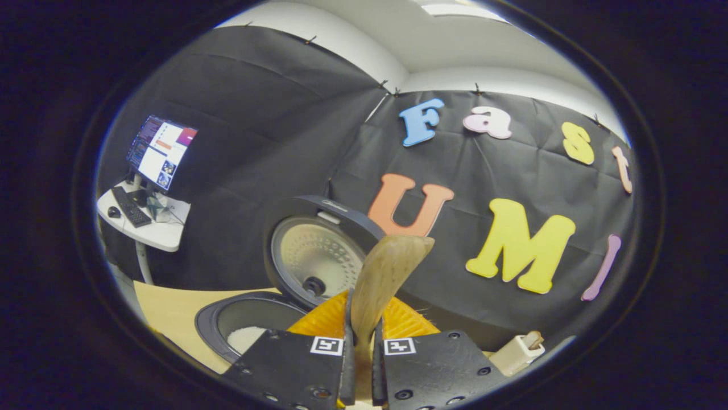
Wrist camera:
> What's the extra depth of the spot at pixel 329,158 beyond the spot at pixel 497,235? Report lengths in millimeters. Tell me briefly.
About 505 millimetres.
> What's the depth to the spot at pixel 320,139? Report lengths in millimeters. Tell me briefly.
It's roughly 936 millimetres from the lens.
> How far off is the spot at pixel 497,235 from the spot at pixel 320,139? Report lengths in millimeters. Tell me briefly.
Looks like 994 millimetres.
